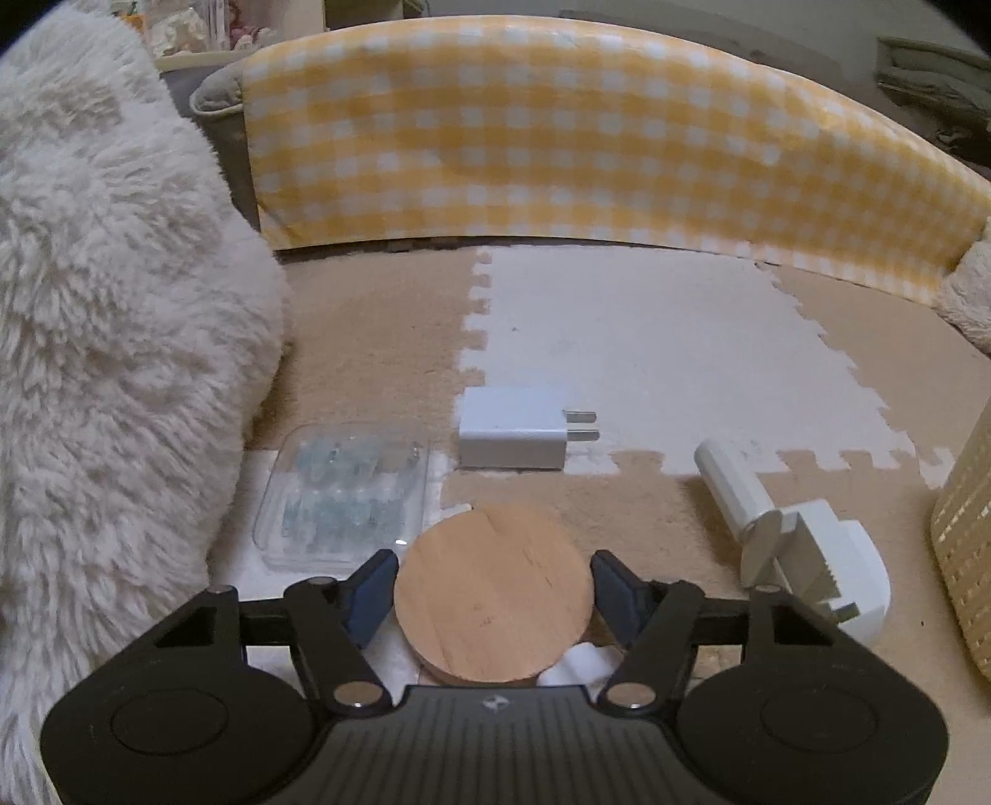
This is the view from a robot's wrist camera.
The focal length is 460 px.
How much is the width of the white charger plug seen at (x=511, y=428)?
Options: 3.7 cm | 6.7 cm | 12.0 cm | 21.6 cm
Answer: 3.7 cm
How do the white charger plug seen at (x=511, y=428) and the round wooden disc seen at (x=493, y=588) compare, which is closer to the camera?
Options: the round wooden disc | the white charger plug
Answer: the round wooden disc
What is the longest measurement of the white charger plug seen at (x=511, y=428)?
Options: 6.3 cm | 12.4 cm | 1.6 cm | 3.2 cm
Answer: 6.3 cm
